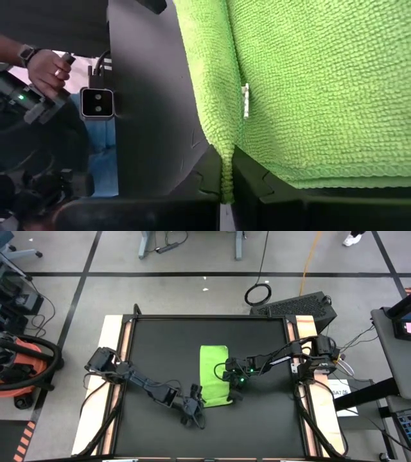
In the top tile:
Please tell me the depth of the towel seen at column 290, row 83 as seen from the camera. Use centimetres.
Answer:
Depth: 11.2 centimetres.
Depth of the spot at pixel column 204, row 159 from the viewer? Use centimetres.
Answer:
Estimated at 8.5 centimetres.
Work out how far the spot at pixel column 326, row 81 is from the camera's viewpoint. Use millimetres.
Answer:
Depth: 99 millimetres.
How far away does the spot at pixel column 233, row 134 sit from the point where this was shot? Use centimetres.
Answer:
Approximately 10.7 centimetres.
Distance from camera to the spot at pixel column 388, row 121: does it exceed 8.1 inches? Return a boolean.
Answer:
False
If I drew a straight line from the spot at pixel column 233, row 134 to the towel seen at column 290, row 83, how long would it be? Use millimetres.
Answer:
Roughly 41 millimetres.
